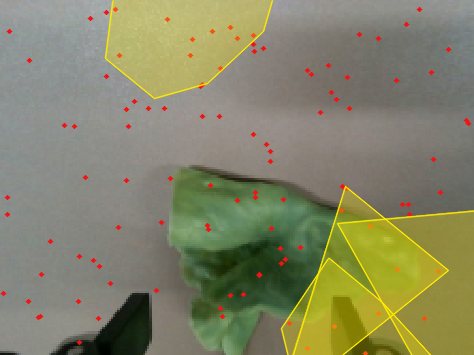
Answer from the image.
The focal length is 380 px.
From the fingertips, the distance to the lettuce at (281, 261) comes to 31 mm.
